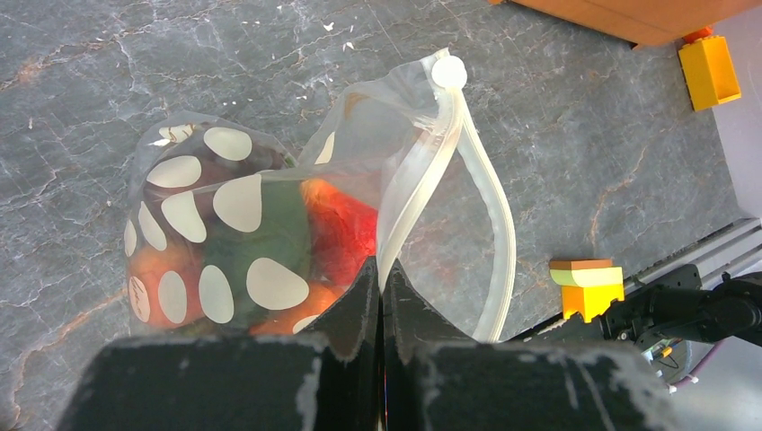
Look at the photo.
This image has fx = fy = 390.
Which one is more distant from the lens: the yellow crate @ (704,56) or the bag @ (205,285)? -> the yellow crate
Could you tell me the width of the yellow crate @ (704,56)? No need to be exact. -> about 3 in
